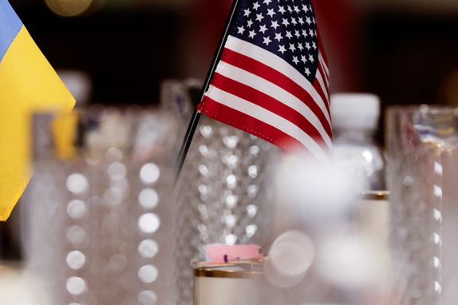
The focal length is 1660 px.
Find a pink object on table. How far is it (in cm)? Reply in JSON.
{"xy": [230, 252], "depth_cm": 85.0}
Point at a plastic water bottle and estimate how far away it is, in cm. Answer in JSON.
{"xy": [364, 175], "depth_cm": 95.2}
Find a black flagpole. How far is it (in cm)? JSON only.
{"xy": [217, 56], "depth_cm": 96.0}
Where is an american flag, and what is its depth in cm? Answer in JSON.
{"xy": [273, 65], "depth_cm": 95.1}
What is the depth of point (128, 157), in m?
0.798
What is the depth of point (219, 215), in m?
0.922
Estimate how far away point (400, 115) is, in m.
0.867
